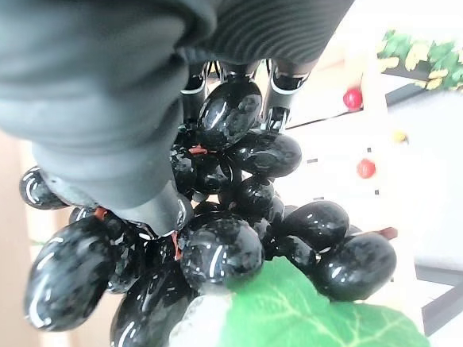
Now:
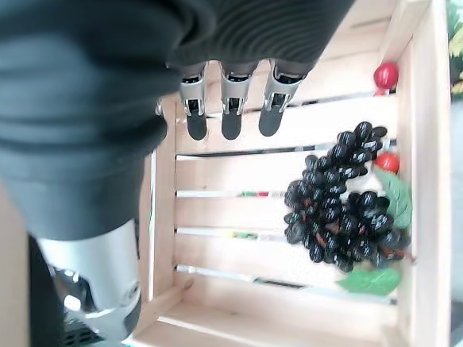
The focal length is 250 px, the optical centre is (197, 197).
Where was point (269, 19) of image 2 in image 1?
on the gripper
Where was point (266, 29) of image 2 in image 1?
on the gripper
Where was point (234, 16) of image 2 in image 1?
on the gripper
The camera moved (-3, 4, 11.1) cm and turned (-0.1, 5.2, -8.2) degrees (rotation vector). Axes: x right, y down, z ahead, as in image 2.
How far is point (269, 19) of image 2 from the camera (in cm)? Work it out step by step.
In image 1: it moves with the camera, so can't triangulate
Depth: about 6.8 cm
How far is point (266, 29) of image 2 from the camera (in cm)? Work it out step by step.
In image 1: it moves with the camera, so can't triangulate
Depth: about 7.2 cm
